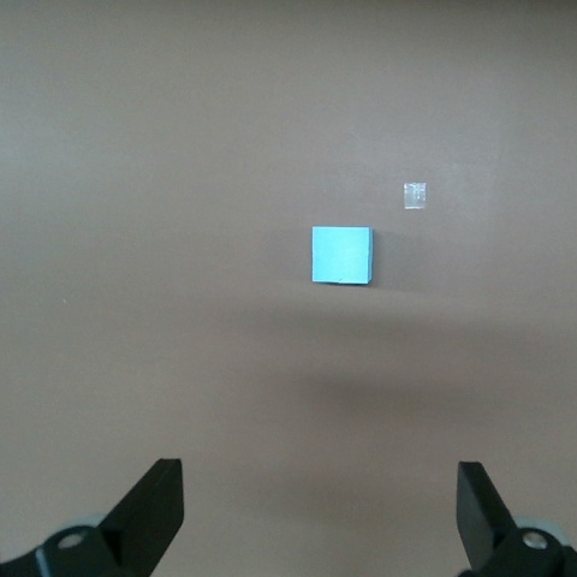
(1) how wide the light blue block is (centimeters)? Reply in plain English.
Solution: Something like 6.9 cm.
